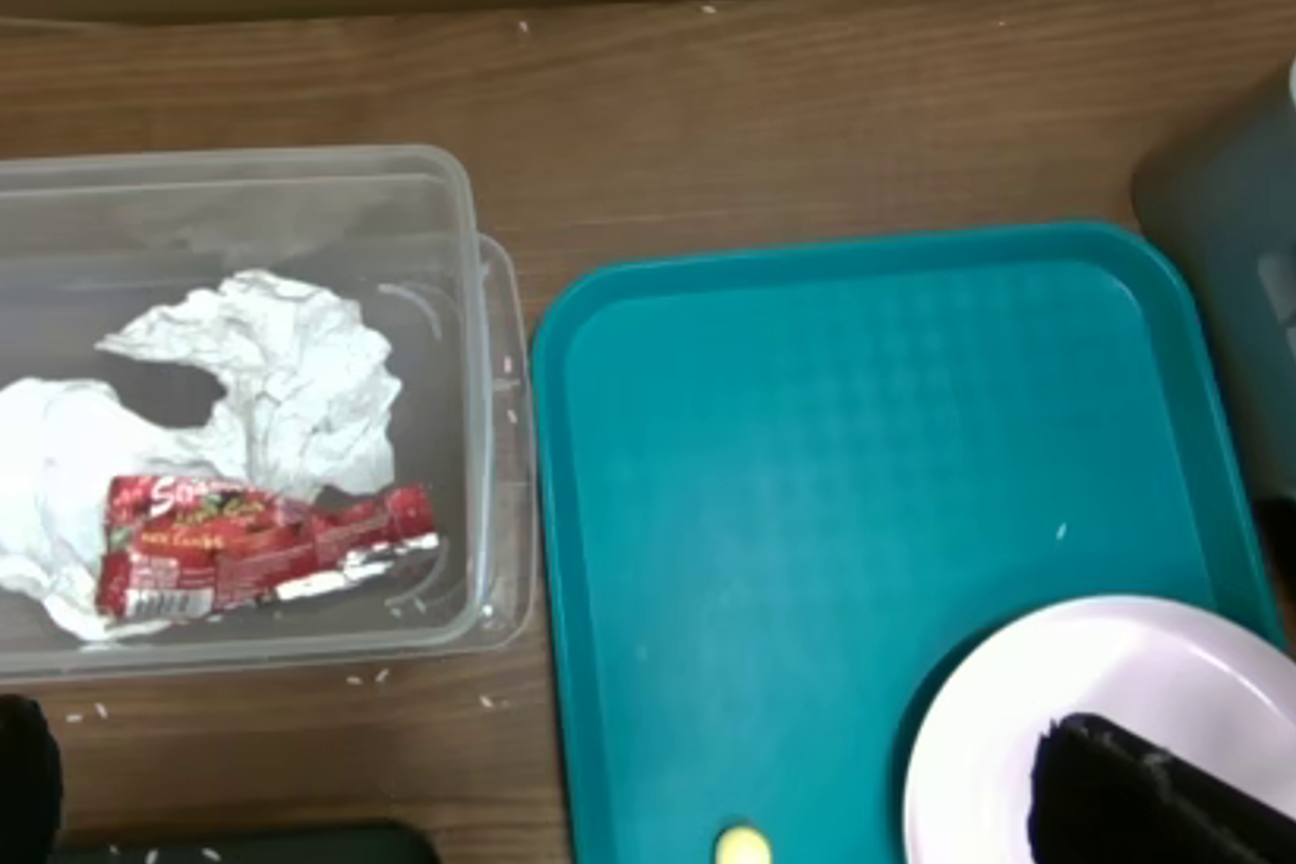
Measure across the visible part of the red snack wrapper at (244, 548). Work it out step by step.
Physical size ≈ 13.0 cm
Edges: (108, 548), (430, 548)
Size in the image = 430 − 108 = 322 px
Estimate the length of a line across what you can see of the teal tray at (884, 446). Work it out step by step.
Physical size ≈ 30.5 cm
Edges: (556, 624), (1260, 565)
Size in the image = √((1260 − 556)² + (624 − 565)²) = 706 px
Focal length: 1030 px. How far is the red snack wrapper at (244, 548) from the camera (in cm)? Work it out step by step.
Distance = focal length × physical size ÷ size in the image = 1030 × 13.0 ÷ 322 = 41.6 cm
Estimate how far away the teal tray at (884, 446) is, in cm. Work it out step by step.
Distance = focal length × physical size ÷ size in the image = 1030 × 30.5 ÷ 706 = 44.5 cm
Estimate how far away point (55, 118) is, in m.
0.506
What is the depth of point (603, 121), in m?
0.506
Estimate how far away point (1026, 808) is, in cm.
42.1
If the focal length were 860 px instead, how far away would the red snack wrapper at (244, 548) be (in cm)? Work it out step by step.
Distance = focal length × physical size ÷ size in the image = 860 × 13.0 ÷ 322 = 34.7 cm
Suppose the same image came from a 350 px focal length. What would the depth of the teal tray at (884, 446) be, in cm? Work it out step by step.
Distance = focal length × physical size ÷ size in the image = 350 × 30.5 ÷ 706 = 15.1 cm
